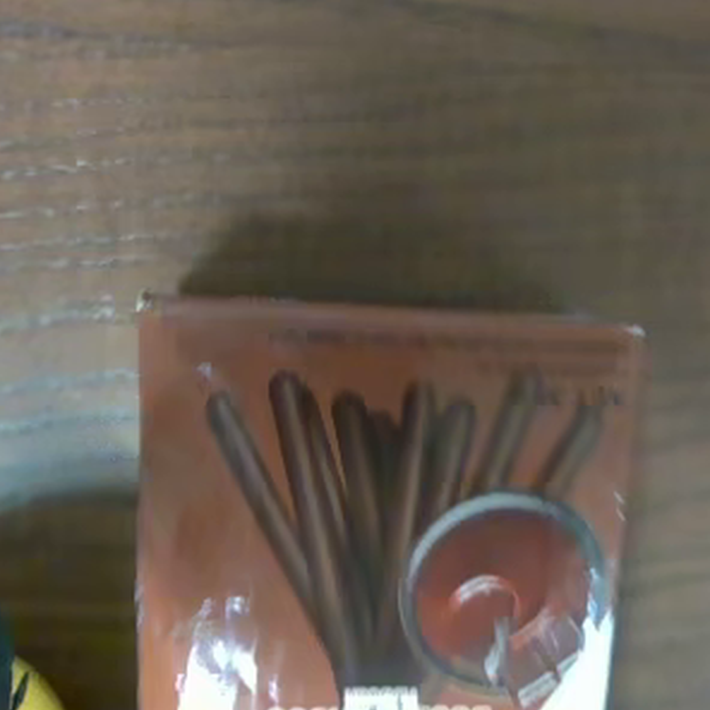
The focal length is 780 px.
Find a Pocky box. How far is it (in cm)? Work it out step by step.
Position in the image: (392, 459)
Endpoints: (137, 553), (617, 558)
Size in pixels = sqrt((617 - 137)^2 + (558 - 553)^2) = 480 px
True size: about 7.4 cm
Depth = focal length * true size / size in pixels = 780 * 7.4 / 480 = 12.0 cm
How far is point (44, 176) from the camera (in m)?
0.138
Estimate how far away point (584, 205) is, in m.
0.142
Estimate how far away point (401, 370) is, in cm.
11.8
